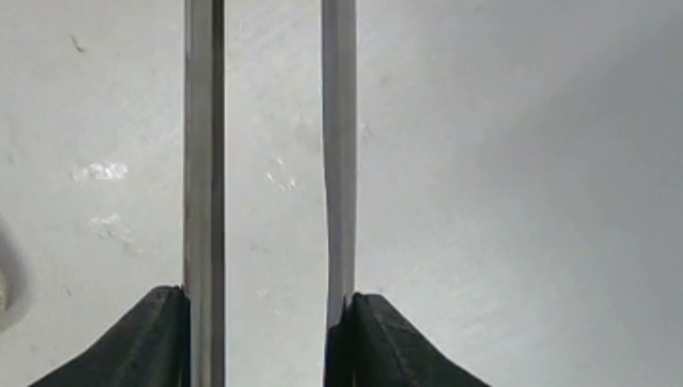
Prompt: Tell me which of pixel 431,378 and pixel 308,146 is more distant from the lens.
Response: pixel 308,146

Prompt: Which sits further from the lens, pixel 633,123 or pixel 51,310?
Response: pixel 51,310

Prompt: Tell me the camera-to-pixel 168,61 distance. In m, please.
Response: 0.353

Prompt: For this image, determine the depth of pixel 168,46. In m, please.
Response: 0.352

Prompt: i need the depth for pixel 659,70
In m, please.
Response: 0.321

